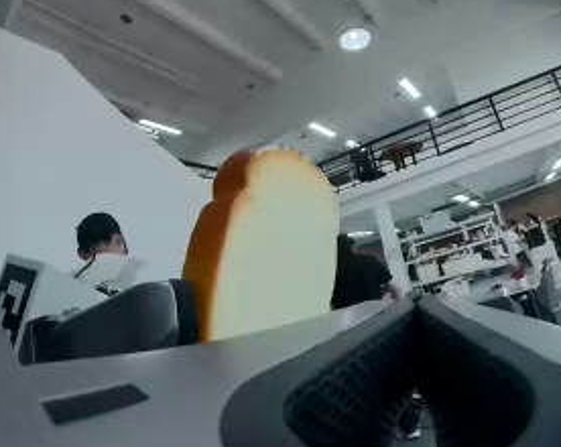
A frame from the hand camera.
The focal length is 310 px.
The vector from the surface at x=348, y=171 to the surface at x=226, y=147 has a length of 12.5 ft.
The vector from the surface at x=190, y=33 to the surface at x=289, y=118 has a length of 9.6 ft.
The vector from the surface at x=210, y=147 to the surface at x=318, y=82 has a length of 12.8 ft.
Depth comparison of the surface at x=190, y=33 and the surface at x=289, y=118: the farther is the surface at x=289, y=118.
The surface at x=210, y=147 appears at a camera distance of 30.2 ft.
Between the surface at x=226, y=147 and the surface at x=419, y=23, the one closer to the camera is the surface at x=419, y=23.
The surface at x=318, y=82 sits 22.1 ft from the camera.
